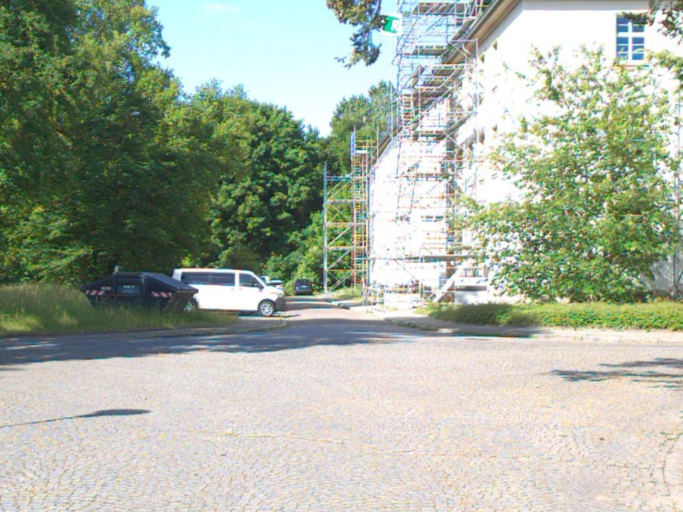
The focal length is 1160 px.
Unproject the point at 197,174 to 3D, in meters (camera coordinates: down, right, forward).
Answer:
(-5.32, -9.84, 79.49)

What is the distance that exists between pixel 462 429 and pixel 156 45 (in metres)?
70.9

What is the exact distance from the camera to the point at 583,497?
8.20 metres

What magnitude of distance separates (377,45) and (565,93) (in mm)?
31038

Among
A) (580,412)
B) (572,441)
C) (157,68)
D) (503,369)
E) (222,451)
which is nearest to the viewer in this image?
(222,451)

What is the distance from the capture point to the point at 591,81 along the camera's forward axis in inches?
1776

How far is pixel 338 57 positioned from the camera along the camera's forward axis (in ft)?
51.3

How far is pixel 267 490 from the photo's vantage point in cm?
826

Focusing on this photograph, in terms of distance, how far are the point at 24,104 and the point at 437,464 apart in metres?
44.1

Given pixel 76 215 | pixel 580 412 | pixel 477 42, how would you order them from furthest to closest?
pixel 76 215 → pixel 477 42 → pixel 580 412

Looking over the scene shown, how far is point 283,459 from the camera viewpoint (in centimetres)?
942

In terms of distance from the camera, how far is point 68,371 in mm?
18465

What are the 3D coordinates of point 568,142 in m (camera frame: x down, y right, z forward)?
(-3.68, 7.78, 40.54)

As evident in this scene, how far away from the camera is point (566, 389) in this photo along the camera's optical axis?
1609cm

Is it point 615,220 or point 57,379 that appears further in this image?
point 615,220

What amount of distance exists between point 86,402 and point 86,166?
53714 mm

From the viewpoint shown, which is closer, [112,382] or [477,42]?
[112,382]

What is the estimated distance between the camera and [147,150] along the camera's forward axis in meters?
72.3

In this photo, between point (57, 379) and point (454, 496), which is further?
point (57, 379)

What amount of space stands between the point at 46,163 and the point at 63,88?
3.31 metres

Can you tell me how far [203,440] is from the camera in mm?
10551

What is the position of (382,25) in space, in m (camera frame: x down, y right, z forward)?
(-2.89, 0.53, 15.47)

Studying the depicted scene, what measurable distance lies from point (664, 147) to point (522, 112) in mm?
5293
